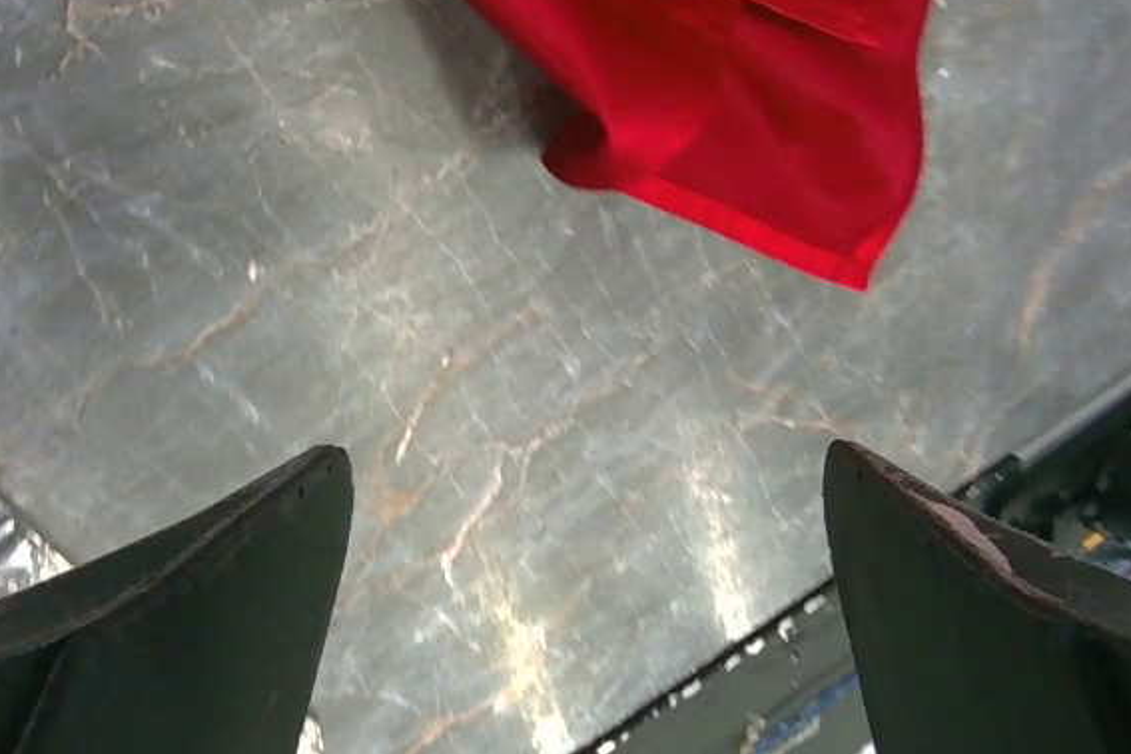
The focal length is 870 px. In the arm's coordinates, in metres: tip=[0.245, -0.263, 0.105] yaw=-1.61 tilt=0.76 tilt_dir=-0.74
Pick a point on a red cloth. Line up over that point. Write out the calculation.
Red cloth: at (713, 0)
Going straight down, the gripper lands at: (394, 330)
Error right in the picture ≈ 0.083 m
Error up in the picture ≈ 0.082 m
Picture right, in the arm's axes = (cos(yaw), sin(yaw)) = (cos(-1.61), sin(-1.61)) = (-0.039, -0.999)
Picture up, in the arm's axes = (-sin(yaw), cos(yaw)) = (0.999, -0.039)
Move = error right × picture right + error up × picture up = 0.083 × (-0.039, -0.999) + 0.082 × (0.999, -0.039) = (0.079, -0.086) m
Goal = tip + move = (0.245, -0.263) + (0.079, -0.086) = (0.324, -0.349) m
Distance to move = √(0.079² + (-0.086)²) = 0.117 m
Lined up to begin with (within 0.02 m)? 0.117 ≥ 0.02, so no
